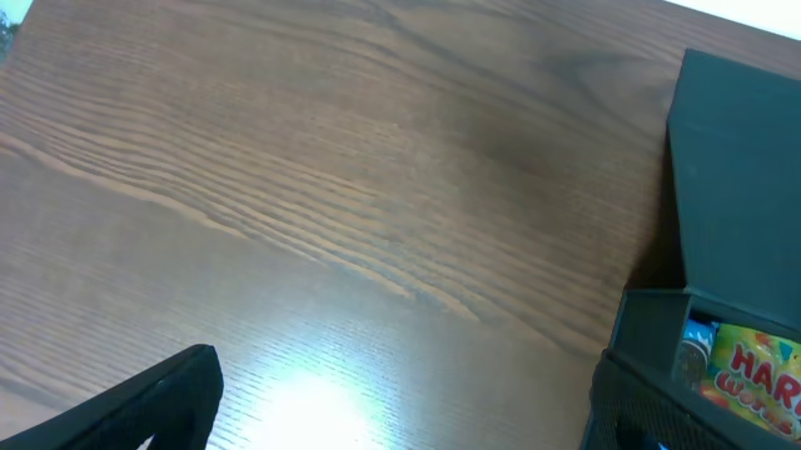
The in-plane displacement between the gripper axis and the Haribo bag near (751, 368) amounts to 28.7 cm right and 17.9 cm down.
Along the gripper's pointing direction, the Haribo bag near (751, 368) lies ahead of the fingertips by 17.6 cm.
Along the tool axis, the box near (739, 188) sits beyond the tool tip by 25.8 cm.
The lateral offset of the box near (739, 188) from the gripper fingertips is 29.2 cm right.
